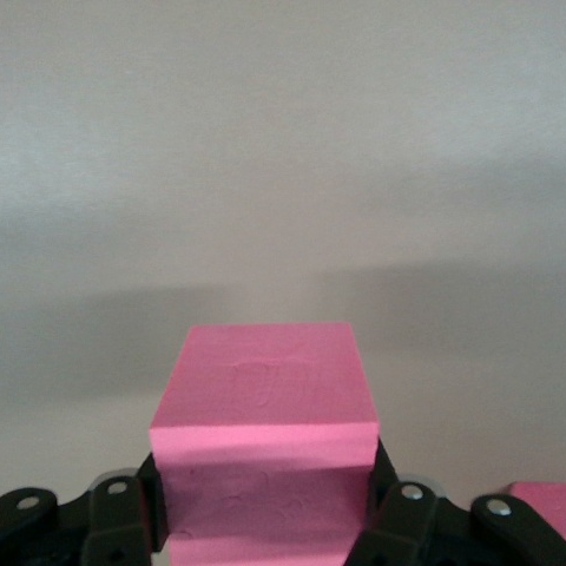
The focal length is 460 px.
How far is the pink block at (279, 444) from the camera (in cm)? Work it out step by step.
Actual span ≈ 5.9 cm
Edge pixels: (151, 444), (376, 444)
Span in the image = 376 − 151 = 225 px
Distance = focal length × actual span ÷ span in the image = 460 × 5.9 ÷ 225 = 12.1 cm
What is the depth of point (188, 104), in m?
0.29
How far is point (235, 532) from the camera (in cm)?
12.7
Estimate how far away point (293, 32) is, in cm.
28.0
